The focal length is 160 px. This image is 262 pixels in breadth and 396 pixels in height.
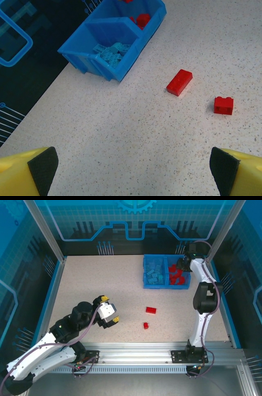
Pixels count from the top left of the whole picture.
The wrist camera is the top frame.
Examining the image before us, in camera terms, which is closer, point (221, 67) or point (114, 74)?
point (221, 67)

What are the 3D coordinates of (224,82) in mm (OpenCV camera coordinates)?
(209, -35, 352)

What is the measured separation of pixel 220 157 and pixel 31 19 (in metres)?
0.685

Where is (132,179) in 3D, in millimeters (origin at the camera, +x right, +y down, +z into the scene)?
(3, 166, 319)

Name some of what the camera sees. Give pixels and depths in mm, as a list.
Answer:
- long red lego (179,81): 376 mm
- short red lego (224,104): 296 mm

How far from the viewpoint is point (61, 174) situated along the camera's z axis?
0.396 m

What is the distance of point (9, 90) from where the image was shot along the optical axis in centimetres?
55.1

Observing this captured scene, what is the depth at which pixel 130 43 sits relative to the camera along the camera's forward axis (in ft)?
1.701

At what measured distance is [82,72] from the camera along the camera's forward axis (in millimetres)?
583

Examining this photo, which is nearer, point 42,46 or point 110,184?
point 110,184

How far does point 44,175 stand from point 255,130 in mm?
332

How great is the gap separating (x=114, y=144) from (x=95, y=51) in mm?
379

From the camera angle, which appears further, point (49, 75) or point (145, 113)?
point (49, 75)

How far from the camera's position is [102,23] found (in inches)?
20.28

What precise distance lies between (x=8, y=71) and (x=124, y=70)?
0.406m

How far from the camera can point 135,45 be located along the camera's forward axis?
0.466 meters

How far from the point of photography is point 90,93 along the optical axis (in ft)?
1.695

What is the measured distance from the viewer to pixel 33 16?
1.818 feet
